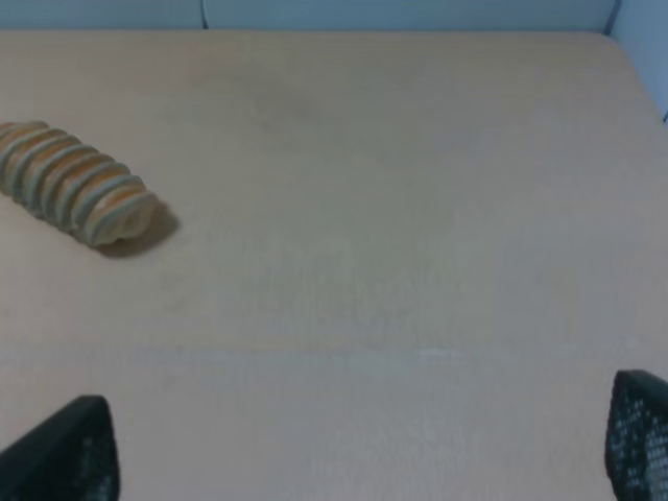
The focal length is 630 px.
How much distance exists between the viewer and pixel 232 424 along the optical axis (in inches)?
13.99

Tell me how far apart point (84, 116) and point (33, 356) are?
0.809 ft

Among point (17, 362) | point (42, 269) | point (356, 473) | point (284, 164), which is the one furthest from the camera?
point (284, 164)

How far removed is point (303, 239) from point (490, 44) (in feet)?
1.056

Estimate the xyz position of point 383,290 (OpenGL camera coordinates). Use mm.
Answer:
(35, -24, -419)

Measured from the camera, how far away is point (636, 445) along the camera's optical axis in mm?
96

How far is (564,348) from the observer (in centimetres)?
38.9

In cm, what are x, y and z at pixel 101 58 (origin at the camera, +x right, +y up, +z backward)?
(-22.1, 18.9, -61.3)

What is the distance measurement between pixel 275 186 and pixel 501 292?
0.189 m

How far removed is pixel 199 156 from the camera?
0.514 m

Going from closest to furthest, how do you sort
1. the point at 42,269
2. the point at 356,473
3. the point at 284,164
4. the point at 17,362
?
the point at 356,473
the point at 17,362
the point at 42,269
the point at 284,164

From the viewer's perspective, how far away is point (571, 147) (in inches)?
20.53

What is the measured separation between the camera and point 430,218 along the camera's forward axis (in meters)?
0.466

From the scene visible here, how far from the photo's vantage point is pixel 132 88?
579 mm

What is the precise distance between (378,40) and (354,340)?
0.367 meters

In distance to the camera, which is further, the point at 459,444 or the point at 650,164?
the point at 650,164

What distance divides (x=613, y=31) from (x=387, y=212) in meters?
0.363

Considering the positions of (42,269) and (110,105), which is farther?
(110,105)

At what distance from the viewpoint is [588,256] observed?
440 millimetres

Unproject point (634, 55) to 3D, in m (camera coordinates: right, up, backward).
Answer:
(0.289, 0.190, -0.607)

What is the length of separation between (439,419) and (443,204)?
17.9cm

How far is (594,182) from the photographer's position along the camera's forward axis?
0.493m
